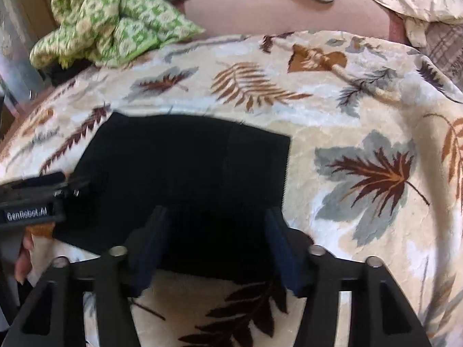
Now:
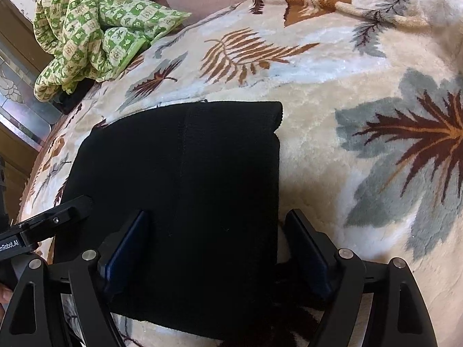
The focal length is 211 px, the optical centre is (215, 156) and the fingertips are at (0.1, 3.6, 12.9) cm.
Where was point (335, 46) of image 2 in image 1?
[324, 100]
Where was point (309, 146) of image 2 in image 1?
[294, 167]
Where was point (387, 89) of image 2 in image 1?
[354, 140]
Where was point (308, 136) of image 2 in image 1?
[294, 160]
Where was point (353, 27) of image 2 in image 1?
[341, 88]
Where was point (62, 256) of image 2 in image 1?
[70, 233]
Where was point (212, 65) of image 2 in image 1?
[222, 87]
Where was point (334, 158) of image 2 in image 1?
[311, 177]
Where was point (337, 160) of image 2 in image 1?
[312, 178]
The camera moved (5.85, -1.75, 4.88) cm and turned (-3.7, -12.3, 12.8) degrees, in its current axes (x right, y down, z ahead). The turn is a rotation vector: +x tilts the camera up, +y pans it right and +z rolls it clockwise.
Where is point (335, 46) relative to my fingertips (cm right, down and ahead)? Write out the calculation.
Same point in image 1: (324, 100)
Lens distortion: too large to triangulate
Depth: about 17.4 cm
Right of the camera: about 12.7 cm
Down from the camera: about -11.6 cm
Offset = (right, down, depth) - fingertips = (12.7, -11.6, 17.4) - (0.1, 3.6, 12.9) = (12.6, -15.2, 4.5) cm
Between the fingers? no
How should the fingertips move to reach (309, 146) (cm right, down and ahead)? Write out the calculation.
Same point in image 1: (294, 167)
Lens distortion: small
With the camera's turn undone = (294, 167) rotated by (3.7, 12.3, -12.8) degrees = (350, 129)
Parallax in x = 350 - 309 = 41 px
Pixels from centre = 350 - 215 = 135 px
Depth = (focal length * move right - pixels from centre * move ahead) / parallax = (211 * 5.85 - 135 * 4.88) / 41 = (1234.35 - 658.8) / 41 = 575.55 / 41 = 14.0 cm
Right of the camera: about 6.7 cm
Down from the camera: about -0.7 cm
Offset = (right, down, depth) - fingertips = (6.7, -0.7, 14.0) - (0.1, 3.6, 12.9) = (6.6, -4.3, 1.1) cm
Between the fingers? no
